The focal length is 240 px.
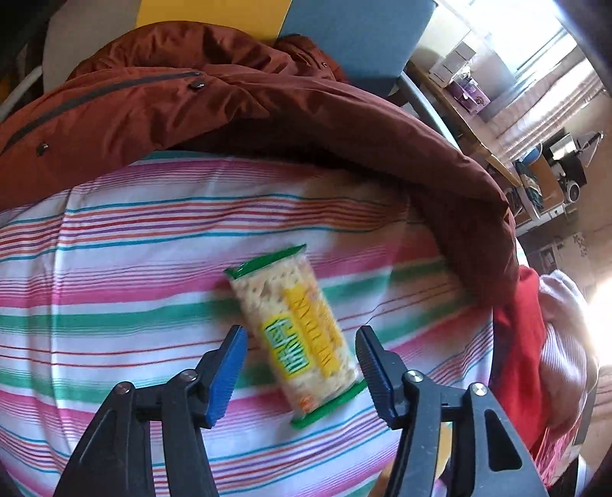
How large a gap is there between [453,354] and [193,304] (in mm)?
243

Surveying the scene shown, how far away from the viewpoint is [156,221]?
134 millimetres

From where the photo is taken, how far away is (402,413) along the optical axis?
61mm

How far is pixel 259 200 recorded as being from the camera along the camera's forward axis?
16.5 centimetres

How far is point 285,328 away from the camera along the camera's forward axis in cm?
12.8

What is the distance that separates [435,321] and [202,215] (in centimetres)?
22.2

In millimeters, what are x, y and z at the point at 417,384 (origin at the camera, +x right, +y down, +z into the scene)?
(41, 41, 68)

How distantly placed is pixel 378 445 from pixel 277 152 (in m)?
0.25

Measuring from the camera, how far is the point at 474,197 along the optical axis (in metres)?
0.16

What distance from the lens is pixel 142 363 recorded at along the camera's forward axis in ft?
0.35

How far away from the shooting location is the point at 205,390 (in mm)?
68

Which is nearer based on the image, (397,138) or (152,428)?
(152,428)

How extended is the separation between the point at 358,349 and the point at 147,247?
0.14 m

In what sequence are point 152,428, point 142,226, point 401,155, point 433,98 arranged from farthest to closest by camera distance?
1. point 433,98
2. point 401,155
3. point 142,226
4. point 152,428

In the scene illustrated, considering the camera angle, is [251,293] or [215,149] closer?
[251,293]

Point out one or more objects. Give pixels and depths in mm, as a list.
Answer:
- striped cloth (114, 267): 115 mm
- green-edged cracker pack (283, 302): 132 mm

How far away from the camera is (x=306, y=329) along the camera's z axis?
0.13 meters

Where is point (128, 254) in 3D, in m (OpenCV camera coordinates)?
(-0.110, -0.008, 0.121)
